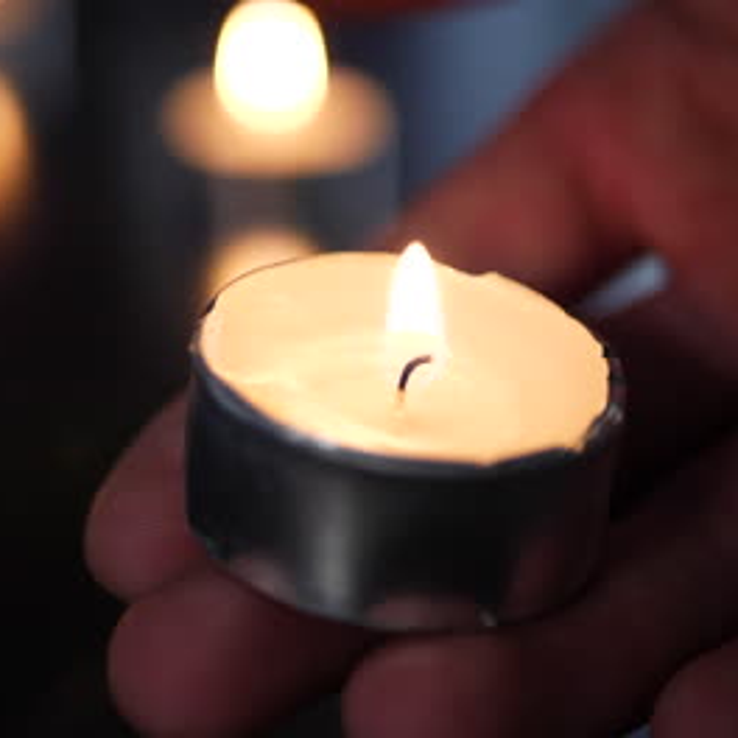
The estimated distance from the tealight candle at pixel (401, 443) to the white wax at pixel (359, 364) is 1 inch.
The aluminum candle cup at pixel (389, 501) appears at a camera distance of 8 inches.
